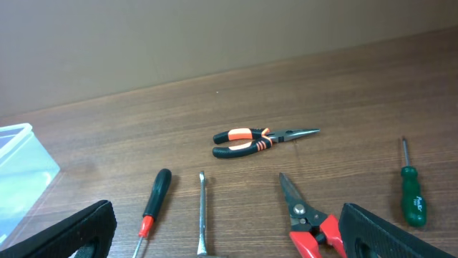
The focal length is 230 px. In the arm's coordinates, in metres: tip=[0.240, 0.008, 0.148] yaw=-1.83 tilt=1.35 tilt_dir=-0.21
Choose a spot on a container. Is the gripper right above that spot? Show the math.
Container: at (29, 168)
Going straight down, the gripper lands: below the picture
Error right in the picture ≈ -0.339 m
Error up in the picture ≈ 0.190 m
Picture right, in the arm's axes = (cos(yaw), sin(yaw)) = (cos(-1.83), sin(-1.83)) = (-0.256, -0.967)
Picture up, in the arm's axes = (-sin(yaw), cos(yaw)) = (0.967, -0.256)
Move = error right × picture right + error up × picture up = -0.339 × (-0.256, -0.967) + 0.190 × (0.967, -0.256) = (0.271, 0.279) m
Goal = tip + move = (0.240, 0.008) + (0.271, 0.279) = (0.511, 0.287) m
Length of the move = √(0.271² + 0.279²) = 0.389 m
Lined up (within 0.02 m)? 0.389 ≥ 0.02, so no
